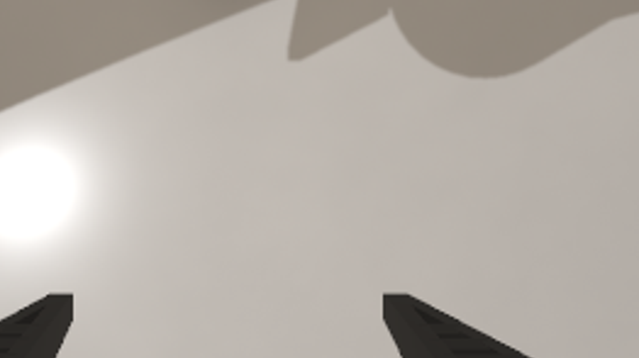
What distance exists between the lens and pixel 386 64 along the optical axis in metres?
0.275

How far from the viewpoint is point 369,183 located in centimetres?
28.7

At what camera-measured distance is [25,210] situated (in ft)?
0.861

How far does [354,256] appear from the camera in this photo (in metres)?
0.294

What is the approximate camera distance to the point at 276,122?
0.273 metres

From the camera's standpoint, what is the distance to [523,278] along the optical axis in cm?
31.0

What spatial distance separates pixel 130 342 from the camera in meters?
0.286
